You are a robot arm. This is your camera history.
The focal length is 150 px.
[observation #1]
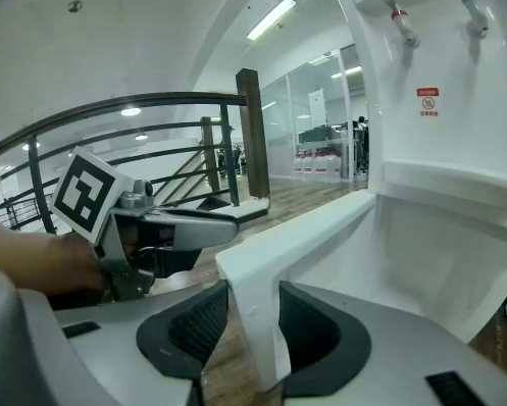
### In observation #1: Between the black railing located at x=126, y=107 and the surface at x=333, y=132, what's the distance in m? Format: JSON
{"result_m": 2.891}

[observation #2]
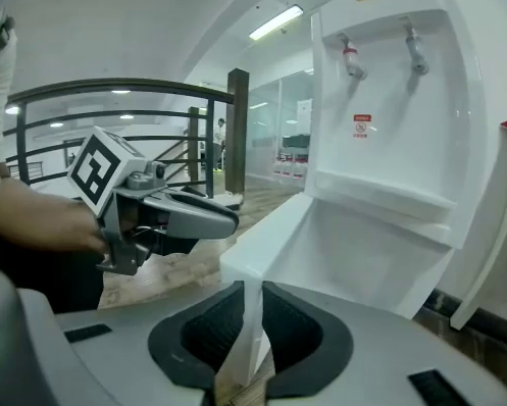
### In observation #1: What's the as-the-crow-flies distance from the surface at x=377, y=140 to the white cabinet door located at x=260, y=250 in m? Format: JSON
{"result_m": 0.252}

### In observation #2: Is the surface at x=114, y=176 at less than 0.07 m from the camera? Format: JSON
{"result": false}

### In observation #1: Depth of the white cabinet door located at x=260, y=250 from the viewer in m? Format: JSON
{"result_m": 0.120}

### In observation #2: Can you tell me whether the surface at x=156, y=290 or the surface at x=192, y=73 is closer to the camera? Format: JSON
{"result": "surface at x=156, y=290"}

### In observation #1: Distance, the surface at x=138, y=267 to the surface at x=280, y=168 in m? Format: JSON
{"result_m": 3.815}

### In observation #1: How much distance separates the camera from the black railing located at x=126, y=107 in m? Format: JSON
{"result_m": 0.738}

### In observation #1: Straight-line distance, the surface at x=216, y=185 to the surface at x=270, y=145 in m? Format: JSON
{"result_m": 2.043}

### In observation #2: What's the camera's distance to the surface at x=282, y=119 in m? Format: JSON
{"result_m": 3.166}

